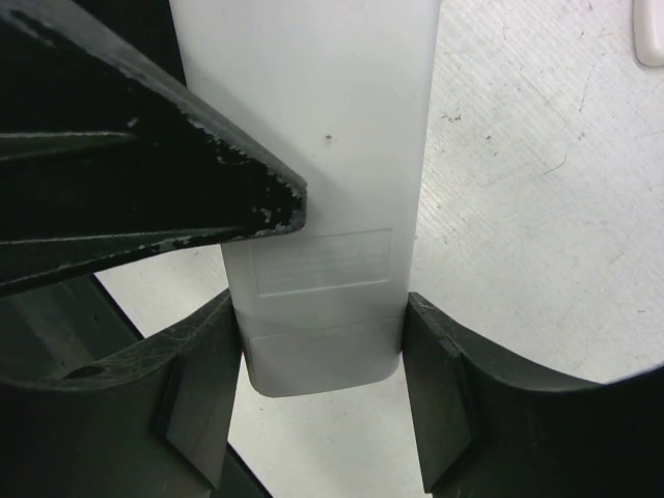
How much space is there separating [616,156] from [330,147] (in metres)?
0.243

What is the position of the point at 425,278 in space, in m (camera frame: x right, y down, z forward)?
(0.063, 0.020, 0.269)

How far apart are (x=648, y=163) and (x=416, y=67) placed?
243 mm

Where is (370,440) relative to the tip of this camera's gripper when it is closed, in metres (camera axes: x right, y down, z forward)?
(0.031, 0.112, 0.125)

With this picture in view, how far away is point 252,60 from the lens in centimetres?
8.0

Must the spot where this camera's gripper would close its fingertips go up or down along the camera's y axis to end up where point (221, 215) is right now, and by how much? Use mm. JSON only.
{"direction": "up", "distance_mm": 25}

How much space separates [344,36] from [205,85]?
0.029 m

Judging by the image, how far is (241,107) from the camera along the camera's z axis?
85mm

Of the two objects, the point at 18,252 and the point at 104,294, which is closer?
the point at 18,252

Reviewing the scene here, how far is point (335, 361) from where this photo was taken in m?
0.133

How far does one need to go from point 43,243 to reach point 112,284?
0.259 m

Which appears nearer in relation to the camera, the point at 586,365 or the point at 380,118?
the point at 380,118

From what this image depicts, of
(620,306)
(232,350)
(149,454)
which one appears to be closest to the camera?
(149,454)

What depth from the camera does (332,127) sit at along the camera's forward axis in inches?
3.54

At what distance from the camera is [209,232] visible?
8.0 cm

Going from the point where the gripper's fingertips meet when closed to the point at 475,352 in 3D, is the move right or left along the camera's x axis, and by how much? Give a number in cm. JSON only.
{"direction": "right", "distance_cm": 3.4}

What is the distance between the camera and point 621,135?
9.92 inches

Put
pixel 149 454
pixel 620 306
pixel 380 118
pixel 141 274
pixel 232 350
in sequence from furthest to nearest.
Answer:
pixel 141 274 → pixel 620 306 → pixel 232 350 → pixel 380 118 → pixel 149 454

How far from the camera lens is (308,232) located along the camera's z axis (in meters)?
0.104

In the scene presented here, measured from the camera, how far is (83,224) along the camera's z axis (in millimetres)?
70

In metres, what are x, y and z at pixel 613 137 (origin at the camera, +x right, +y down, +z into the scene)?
(0.178, -0.069, 0.253)

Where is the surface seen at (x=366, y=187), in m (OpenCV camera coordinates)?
(0.009, -0.015, 0.099)

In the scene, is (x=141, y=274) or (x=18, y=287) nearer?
(x=18, y=287)

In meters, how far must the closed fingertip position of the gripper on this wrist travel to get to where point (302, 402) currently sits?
0.159

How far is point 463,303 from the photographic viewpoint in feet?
0.872

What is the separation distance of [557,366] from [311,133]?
0.247 m

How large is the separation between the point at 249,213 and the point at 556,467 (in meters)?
0.065
